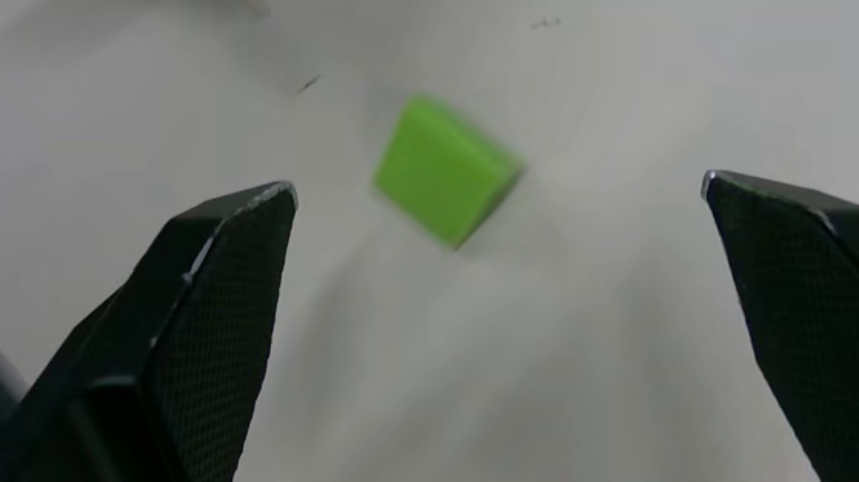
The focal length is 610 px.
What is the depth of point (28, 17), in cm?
18.4
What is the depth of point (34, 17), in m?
0.183
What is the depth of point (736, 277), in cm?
9.4
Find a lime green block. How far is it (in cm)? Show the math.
Location: (445, 171)
Opposite edges: (394, 135), (492, 208)
Span in the image = √((492 - 394)² + (208 - 135)²) = 122 px
Real span ≈ 3.1 cm
Distance from the camera = focal length · real span / span in the image = 610 · 3.1 / 122 = 15.5 cm
